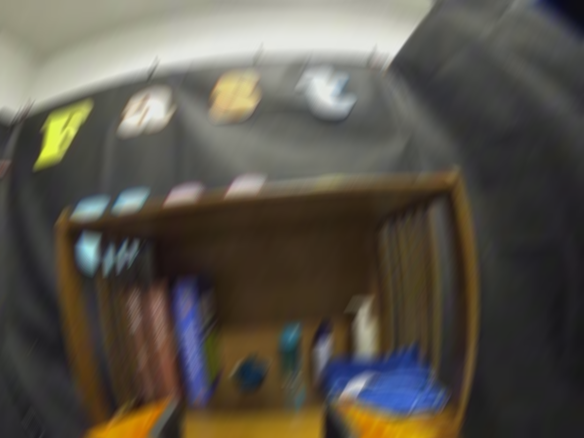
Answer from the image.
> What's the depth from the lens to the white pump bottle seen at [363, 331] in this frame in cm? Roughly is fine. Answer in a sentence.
It's about 57 cm away.
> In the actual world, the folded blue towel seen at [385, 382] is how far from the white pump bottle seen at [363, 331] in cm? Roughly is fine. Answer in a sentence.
They're about 20 cm apart.
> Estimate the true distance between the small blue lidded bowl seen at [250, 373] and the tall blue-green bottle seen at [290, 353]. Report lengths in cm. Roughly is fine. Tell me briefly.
9 cm or so.
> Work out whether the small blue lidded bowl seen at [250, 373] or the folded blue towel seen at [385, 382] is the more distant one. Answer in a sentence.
I'd go with the small blue lidded bowl.
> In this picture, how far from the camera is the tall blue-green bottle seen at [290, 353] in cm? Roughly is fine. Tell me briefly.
56 cm.
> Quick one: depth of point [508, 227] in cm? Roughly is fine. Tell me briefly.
Close to 77 cm.
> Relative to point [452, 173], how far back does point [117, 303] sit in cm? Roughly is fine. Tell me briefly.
Close to 7 cm.
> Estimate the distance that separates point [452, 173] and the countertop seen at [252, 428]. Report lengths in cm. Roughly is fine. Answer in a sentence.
It's about 51 cm.
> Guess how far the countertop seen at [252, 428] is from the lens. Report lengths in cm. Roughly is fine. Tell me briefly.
Close to 35 cm.
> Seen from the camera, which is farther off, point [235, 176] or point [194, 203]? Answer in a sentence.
Point [235, 176] is the farther one.
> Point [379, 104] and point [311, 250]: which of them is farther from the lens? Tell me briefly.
Probably point [379, 104].
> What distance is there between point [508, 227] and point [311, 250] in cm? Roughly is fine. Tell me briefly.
Approximately 63 cm.
